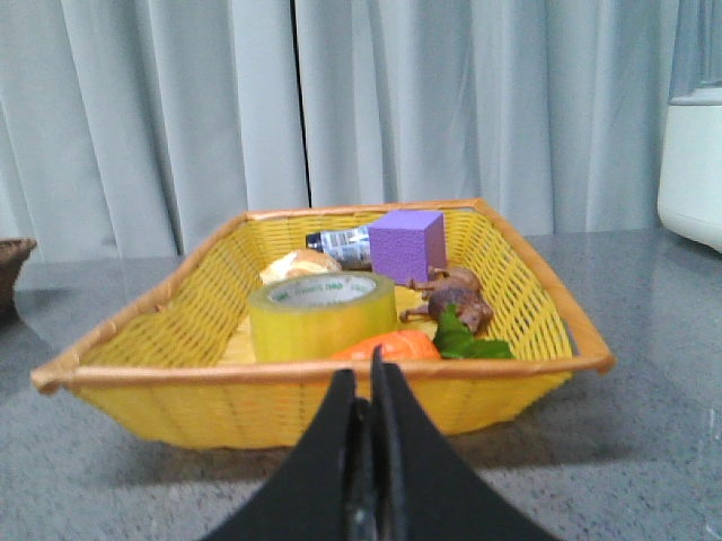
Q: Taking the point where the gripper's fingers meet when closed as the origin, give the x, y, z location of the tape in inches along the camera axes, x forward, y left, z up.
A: (9.8, 1.0, -0.2)
